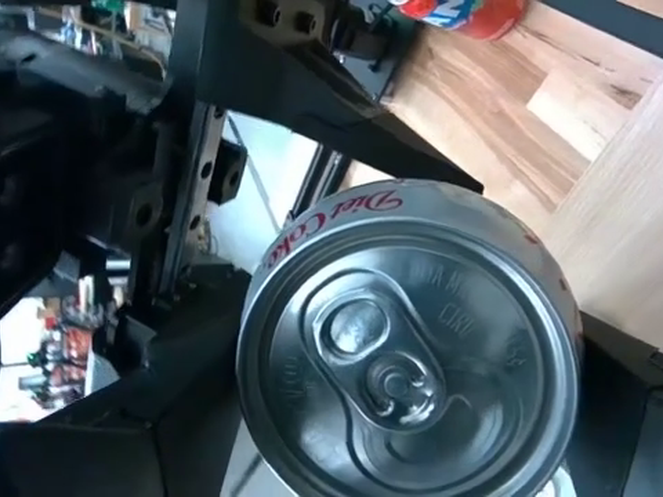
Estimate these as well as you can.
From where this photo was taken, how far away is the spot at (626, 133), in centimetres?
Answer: 29.9 cm
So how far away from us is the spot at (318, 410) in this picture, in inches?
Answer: 3.1 in
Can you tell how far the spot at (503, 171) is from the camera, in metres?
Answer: 0.436 m
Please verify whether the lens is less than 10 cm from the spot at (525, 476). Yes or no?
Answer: Yes
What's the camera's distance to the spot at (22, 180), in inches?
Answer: 4.2 in
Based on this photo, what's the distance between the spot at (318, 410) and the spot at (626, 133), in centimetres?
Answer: 31.6 cm
